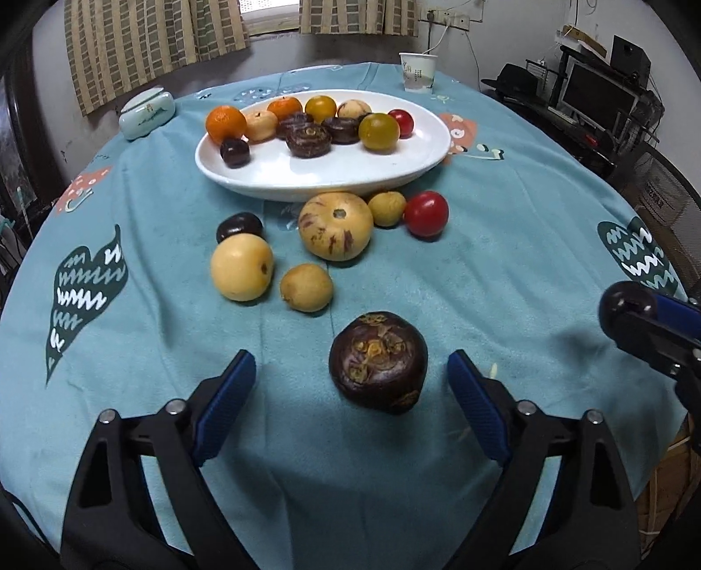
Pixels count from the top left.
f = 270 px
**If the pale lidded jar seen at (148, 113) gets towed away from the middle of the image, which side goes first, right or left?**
Left

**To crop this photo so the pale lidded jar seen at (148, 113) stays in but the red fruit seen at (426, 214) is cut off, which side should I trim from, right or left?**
Right

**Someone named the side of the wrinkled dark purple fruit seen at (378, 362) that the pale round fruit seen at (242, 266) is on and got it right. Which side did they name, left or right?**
Left

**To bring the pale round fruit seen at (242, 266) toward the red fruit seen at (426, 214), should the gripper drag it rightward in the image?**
Yes

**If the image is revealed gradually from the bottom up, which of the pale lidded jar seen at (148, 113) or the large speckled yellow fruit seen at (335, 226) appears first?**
The large speckled yellow fruit

